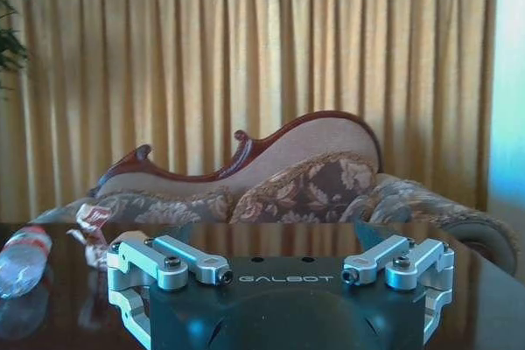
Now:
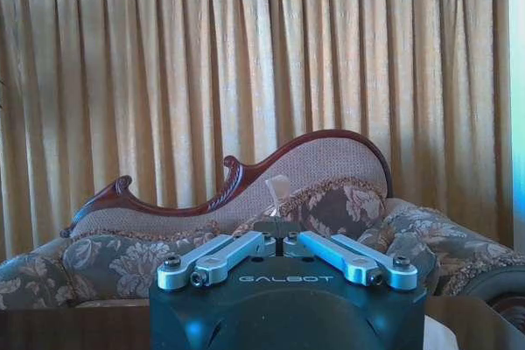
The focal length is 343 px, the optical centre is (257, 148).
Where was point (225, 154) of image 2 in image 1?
[234, 129]
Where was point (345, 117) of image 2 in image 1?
[344, 101]
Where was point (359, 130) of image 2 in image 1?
[356, 113]
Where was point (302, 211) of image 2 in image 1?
[303, 179]
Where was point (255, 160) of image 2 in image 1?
[261, 136]
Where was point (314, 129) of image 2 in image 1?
[315, 110]
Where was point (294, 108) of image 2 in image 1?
[298, 91]
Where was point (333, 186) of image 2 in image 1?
[331, 159]
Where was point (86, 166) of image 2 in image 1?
[105, 137]
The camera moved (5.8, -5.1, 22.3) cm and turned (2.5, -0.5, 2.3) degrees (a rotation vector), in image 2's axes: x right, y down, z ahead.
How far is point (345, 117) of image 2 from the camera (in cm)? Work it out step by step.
In image 1: (344, 101)
Lens distortion: small
With the camera's turn undone = (344, 101) rotated by (-2.5, 0.5, -2.3) degrees = (345, 113)
Parallax in y = 113 − 117 = -4 px, too small to triangulate
Depth ≈ 229.2 cm
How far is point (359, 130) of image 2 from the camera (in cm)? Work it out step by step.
In image 1: (356, 113)
Lens distortion: small
With the camera's turn undone = (356, 113) rotated by (-2.5, 0.5, -2.3) degrees = (358, 124)
Parallax in y = 124 − 130 = -6 px, too small to triangulate
Depth ≈ 227.5 cm
